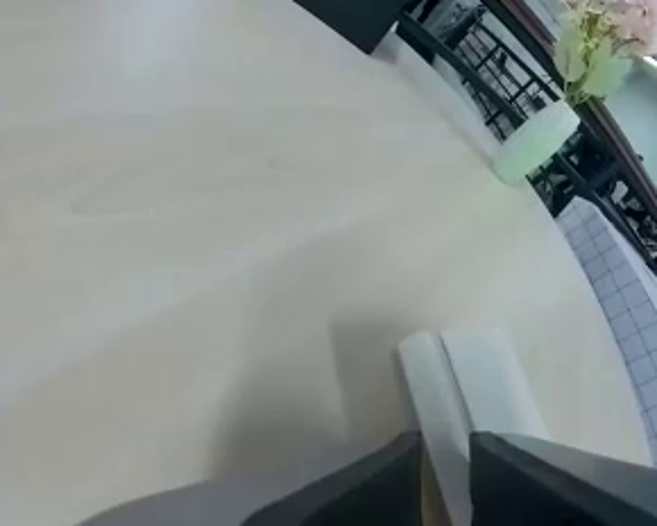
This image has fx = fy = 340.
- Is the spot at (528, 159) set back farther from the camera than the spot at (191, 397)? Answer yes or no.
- yes
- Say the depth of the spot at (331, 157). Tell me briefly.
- 8.3 inches from the camera.
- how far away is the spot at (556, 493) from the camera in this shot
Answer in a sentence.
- Its depth is about 2.1 inches.
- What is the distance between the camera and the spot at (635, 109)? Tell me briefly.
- About 151.7 inches from the camera.
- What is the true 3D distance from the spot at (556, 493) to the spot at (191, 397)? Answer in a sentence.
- I'd say 3.9 inches.
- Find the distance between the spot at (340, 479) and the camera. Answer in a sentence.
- Its depth is about 3.1 inches.
